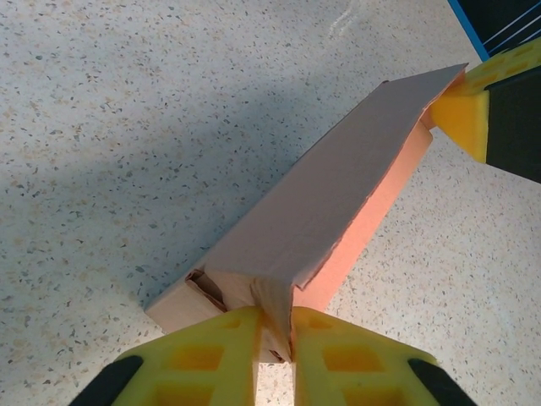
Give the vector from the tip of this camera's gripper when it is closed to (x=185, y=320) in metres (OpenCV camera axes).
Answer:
(-0.038, 0.017, 0.049)

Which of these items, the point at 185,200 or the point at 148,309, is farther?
the point at 185,200

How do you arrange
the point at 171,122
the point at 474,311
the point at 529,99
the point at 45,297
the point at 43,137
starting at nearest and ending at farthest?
the point at 529,99
the point at 45,297
the point at 43,137
the point at 171,122
the point at 474,311

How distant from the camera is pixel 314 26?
343 millimetres

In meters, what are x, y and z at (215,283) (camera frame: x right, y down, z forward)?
(-0.017, 0.025, 0.102)

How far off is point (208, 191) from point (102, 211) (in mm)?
65

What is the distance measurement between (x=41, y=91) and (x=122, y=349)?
155 millimetres

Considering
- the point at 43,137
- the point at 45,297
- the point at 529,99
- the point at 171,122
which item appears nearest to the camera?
the point at 529,99

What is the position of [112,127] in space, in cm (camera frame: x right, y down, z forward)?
(-9.9, -4.7, 20.5)

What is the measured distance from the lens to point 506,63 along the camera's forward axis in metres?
0.15

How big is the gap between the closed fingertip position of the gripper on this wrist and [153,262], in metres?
0.12

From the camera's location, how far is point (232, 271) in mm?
92

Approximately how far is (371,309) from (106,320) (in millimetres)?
180

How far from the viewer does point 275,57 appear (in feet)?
0.98

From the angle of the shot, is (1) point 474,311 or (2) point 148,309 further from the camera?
(1) point 474,311

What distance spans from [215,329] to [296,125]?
228mm

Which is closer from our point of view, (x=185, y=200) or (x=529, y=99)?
(x=529, y=99)

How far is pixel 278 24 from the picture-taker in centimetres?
31.7

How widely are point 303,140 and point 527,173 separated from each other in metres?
0.16

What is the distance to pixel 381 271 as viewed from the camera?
0.873 feet

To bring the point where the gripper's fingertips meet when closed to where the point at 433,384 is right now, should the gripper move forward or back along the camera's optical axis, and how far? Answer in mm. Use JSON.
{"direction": "back", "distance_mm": 38}

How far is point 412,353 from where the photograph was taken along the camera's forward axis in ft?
0.21

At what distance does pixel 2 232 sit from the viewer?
6.32 inches

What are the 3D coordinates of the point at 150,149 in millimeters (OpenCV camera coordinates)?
(-78, -34, 212)

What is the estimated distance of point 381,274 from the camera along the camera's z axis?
265mm

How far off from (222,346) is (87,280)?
0.436 ft

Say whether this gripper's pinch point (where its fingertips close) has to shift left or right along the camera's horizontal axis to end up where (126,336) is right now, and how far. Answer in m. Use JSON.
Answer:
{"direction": "left", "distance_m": 0.076}
